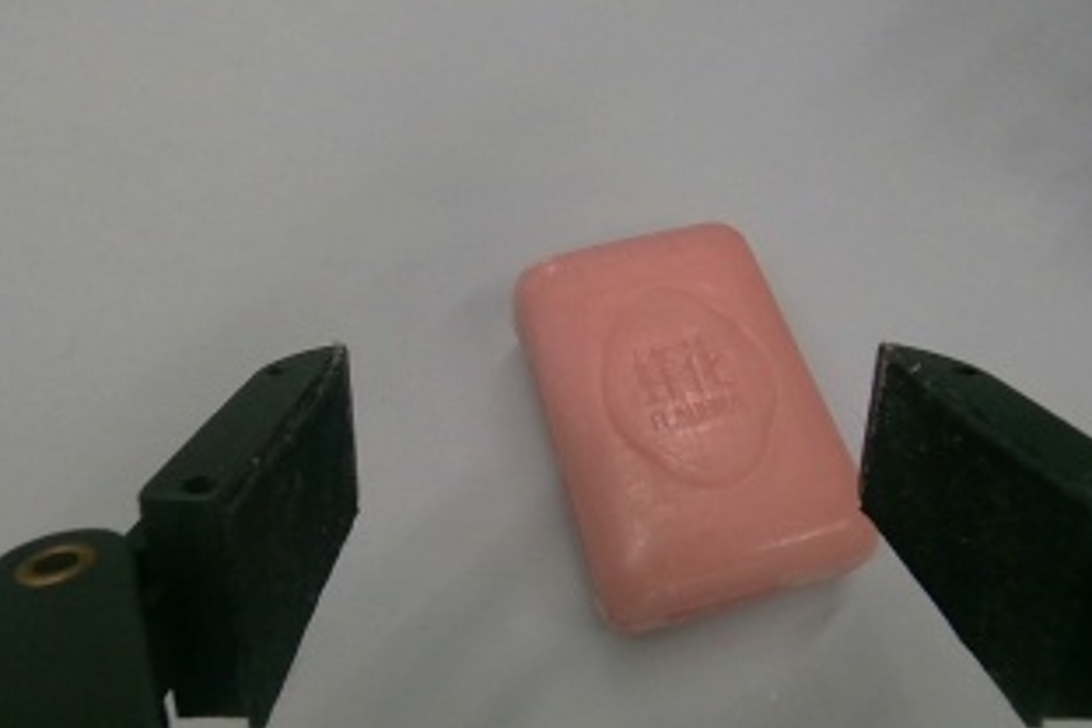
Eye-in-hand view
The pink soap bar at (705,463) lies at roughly 13.9 cm from the camera.
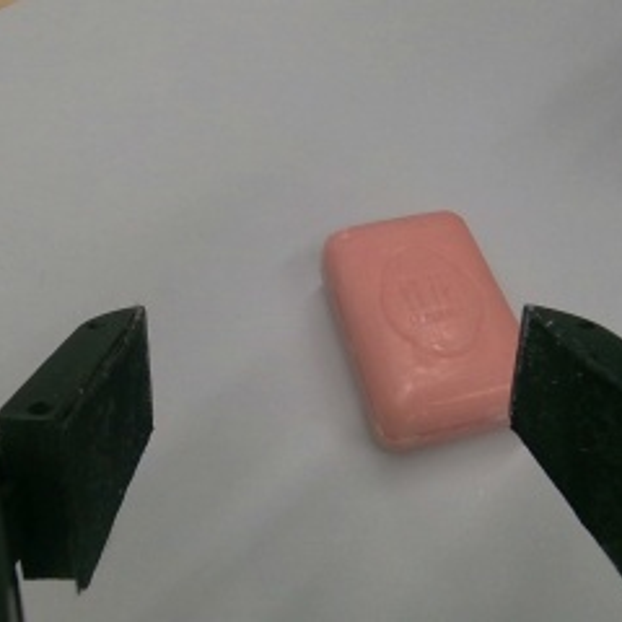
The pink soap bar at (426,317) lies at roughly 17.8 cm from the camera.
